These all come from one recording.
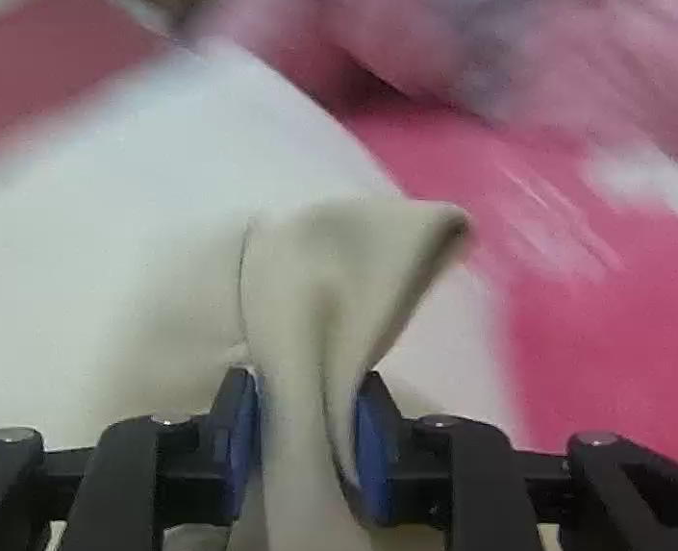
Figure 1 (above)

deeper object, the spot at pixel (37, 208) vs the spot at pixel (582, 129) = spot at pixel (582, 129)
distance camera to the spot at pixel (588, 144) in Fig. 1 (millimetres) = 516
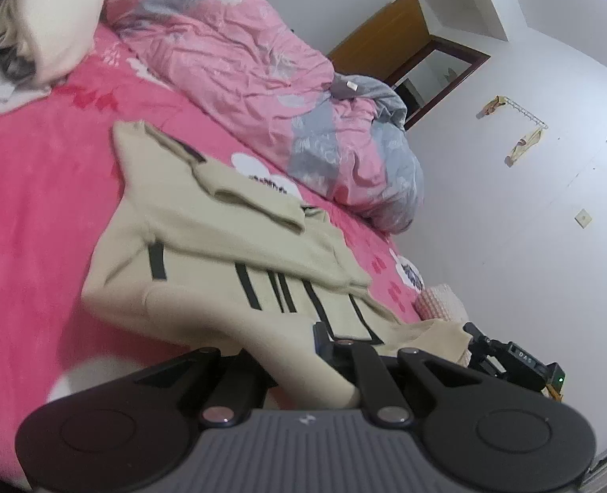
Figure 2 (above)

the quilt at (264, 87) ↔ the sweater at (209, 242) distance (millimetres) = 599
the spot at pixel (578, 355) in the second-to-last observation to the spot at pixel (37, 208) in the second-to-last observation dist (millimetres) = 253
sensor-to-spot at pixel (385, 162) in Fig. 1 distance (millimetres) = 646
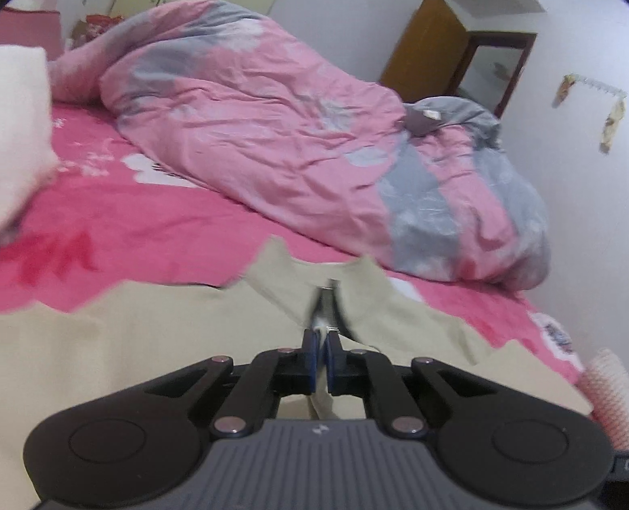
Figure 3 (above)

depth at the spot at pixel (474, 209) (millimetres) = 506
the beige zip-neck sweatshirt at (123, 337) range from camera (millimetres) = 176
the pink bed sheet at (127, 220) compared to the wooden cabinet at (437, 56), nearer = pink bed sheet
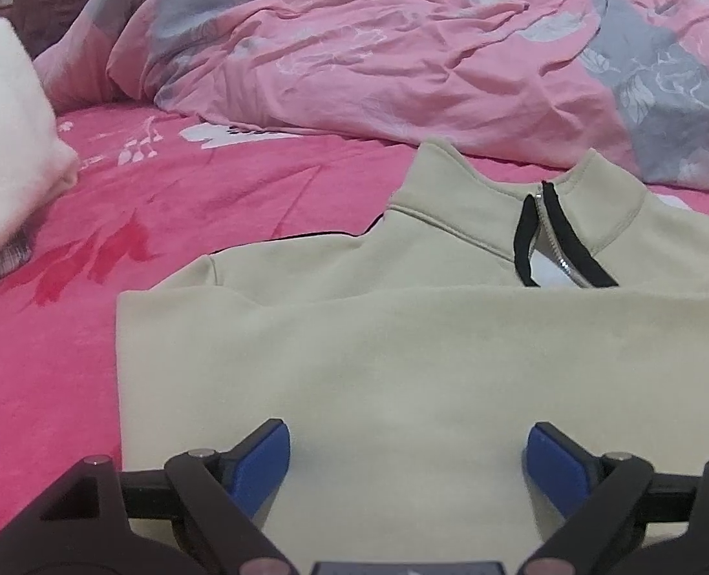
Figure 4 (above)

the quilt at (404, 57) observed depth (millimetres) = 475
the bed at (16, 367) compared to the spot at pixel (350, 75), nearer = bed at (16, 367)
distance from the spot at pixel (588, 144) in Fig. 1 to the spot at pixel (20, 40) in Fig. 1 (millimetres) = 921
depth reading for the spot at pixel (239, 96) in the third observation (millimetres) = 571
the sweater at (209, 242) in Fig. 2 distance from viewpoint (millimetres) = 309
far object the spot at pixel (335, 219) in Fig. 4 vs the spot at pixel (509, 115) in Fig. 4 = spot at pixel (509, 115) in Fig. 4
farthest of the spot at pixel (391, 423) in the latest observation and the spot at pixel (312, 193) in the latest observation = spot at pixel (312, 193) in the latest observation
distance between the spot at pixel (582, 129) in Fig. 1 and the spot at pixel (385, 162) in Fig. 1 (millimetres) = 187
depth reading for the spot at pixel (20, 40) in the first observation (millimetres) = 1041
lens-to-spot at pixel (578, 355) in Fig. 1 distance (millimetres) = 338
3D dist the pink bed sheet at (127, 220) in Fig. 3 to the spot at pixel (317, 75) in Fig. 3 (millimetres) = 581
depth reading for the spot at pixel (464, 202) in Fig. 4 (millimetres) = 278
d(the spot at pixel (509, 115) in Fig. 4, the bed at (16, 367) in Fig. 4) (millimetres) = 417
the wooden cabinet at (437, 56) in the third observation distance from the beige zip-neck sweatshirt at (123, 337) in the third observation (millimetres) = 2685
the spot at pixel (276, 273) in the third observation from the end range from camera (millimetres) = 378
